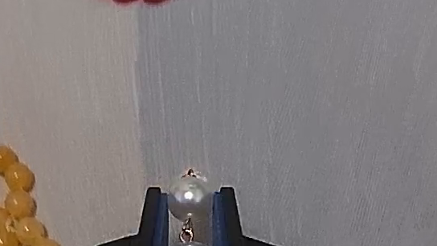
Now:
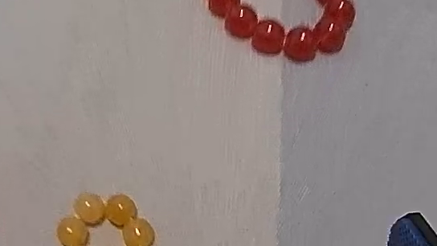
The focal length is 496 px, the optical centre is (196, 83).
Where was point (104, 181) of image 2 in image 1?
out of view
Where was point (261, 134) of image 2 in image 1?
[122, 71]
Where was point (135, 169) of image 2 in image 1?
[13, 122]
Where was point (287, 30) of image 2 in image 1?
out of view
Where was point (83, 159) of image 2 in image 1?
out of view
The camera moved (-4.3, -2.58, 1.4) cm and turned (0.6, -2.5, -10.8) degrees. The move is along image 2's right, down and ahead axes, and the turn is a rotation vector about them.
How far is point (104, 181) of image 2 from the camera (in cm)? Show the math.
Same point in image 1: out of view, so can't triangulate
Depth by eye ≈ 16.7 cm
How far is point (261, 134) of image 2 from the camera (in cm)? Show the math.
Same point in image 1: (122, 71)
Lens distortion: small
With the camera's turn undone = (122, 71) rotated by (-0.6, 2.5, 10.8) degrees = (147, 65)
Parallax in x = 147 - 261 = -114 px
Pixels from centre = 147 - 196 = -49 px
Depth = (focal length · move right - pixels from centre · move ahead) / parallax = (496 · (-4.3) - (-49) · 1.4) / (-114) = (-2132.8 - (-68.6)) / (-114) = -2064.2 / (-114) = 18.1 cm
